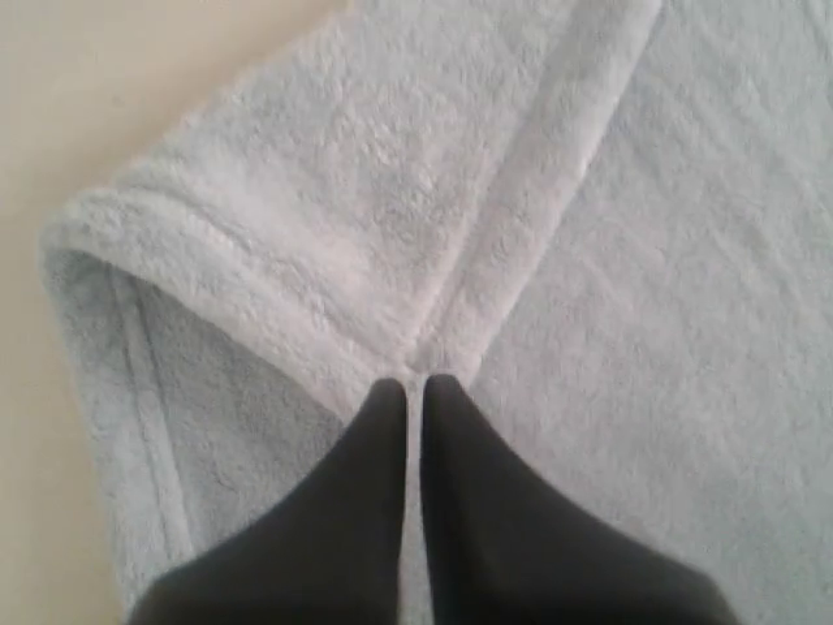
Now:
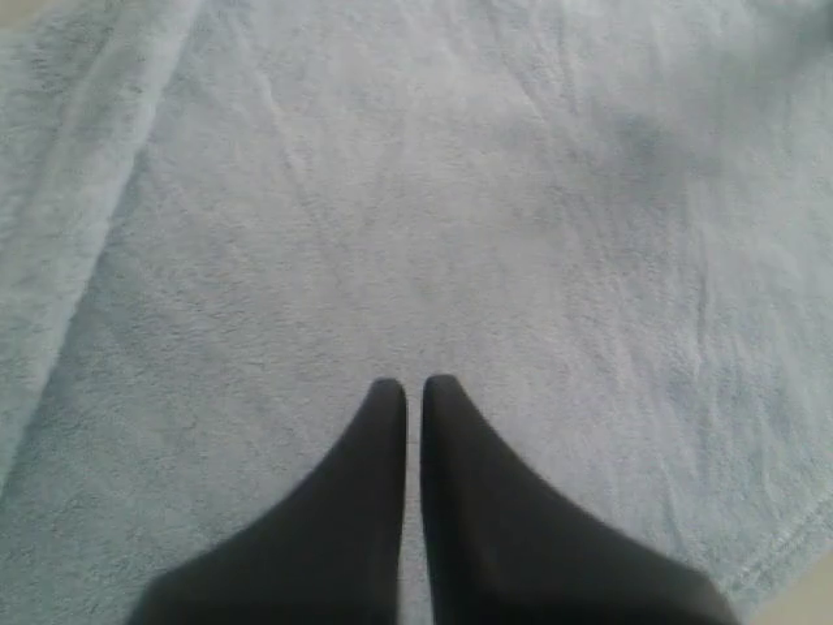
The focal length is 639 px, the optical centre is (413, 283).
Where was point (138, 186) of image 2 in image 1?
[668, 21]
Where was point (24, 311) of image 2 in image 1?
[566, 117]
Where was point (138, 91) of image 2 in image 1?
out of view
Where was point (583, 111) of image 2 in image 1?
out of view
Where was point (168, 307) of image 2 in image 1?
[681, 139]
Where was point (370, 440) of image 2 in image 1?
on the gripper
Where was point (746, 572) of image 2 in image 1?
out of view
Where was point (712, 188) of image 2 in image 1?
out of view
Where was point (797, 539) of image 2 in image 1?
out of view
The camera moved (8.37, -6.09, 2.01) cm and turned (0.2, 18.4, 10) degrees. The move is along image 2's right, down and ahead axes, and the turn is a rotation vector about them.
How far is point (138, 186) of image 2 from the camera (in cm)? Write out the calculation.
Same point in image 1: (668, 21)
Lens distortion: small
Without the rotation = (668, 21) rotated by (-0.2, -18.4, -10) degrees = (406, 19)
Shift in x = 406 - 138 = 268 px
Pixels from centre = 406 - 413 = -7 px
Depth = (focal length * move right - pixels from centre * move ahead) / shift = (639 * 8.37 - (-7) * 2.01) / 268 = (5348.43 - (-14.07)) / 268 = 5362.5 / 268 = 20.0 cm
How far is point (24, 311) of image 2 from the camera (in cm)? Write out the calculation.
Same point in image 1: (566, 117)
Lens distortion: small
Without the rotation = (566, 117) rotated by (-0.2, -18.4, -10) degrees = (329, 116)
Shift in x = 329 - 24 = 305 px
Pixels from centre = 329 - 413 = -84 px
Depth = (focal length * move right - pixels from centre * move ahead) / shift = (639 * 8.37 - (-84) * 2.01) / 305 = (5348.43 - (-168.84)) / 305 = 5517.27 / 305 = 18.1 cm
